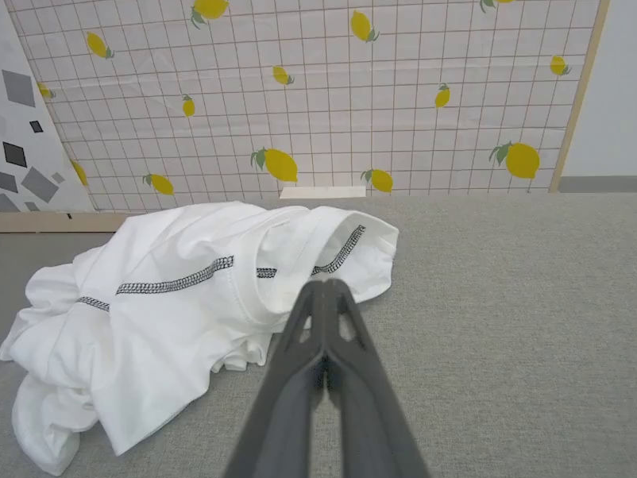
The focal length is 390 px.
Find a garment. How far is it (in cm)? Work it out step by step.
Pixel: (165, 307)
Endpoints: (15, 402), (331, 207)
Span in the image = sqrt((331 - 15)^2 + (402 - 207)^2) = 371 px
Physical span: about 25.0 cm
Distance = focal length * physical span / span in the image = 390 * 25.0 / 371 = 26.3 cm
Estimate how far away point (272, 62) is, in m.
0.845
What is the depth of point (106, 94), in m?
0.917
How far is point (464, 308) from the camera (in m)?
0.297
